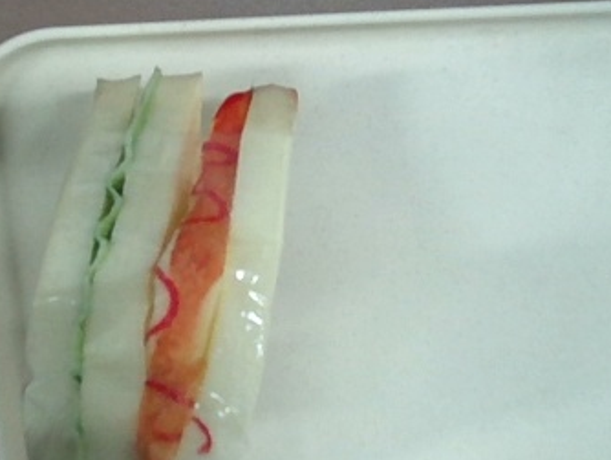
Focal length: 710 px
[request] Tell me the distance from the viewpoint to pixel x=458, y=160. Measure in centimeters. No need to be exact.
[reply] Maybe 23 cm.
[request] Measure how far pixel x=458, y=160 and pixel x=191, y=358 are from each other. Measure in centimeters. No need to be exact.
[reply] Somewhere around 14 cm.
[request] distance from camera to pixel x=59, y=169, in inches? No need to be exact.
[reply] Depth: 8 in.
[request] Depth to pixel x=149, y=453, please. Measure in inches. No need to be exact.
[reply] Estimated at 4 in.
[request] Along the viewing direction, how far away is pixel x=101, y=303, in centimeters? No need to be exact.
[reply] Estimated at 12 cm.
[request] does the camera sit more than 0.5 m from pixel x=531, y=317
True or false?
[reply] False
